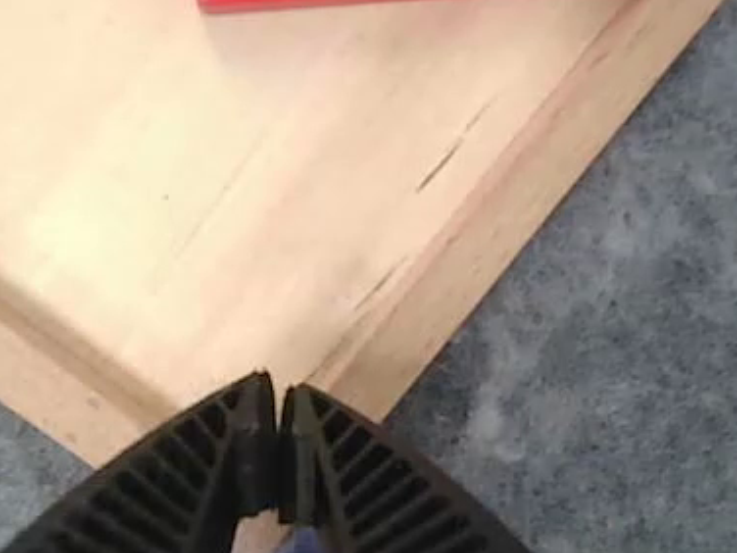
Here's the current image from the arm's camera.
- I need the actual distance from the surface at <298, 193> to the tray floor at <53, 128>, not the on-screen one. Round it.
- ~4 centimeters
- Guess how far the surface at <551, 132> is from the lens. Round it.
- ~14 centimeters
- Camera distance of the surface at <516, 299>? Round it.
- ~15 centimeters
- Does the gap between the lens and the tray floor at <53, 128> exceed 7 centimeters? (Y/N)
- Y
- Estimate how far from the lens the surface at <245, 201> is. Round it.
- ~14 centimeters
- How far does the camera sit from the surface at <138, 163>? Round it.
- ~13 centimeters
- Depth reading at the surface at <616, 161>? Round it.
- ~15 centimeters
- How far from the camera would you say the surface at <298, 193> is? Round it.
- ~14 centimeters
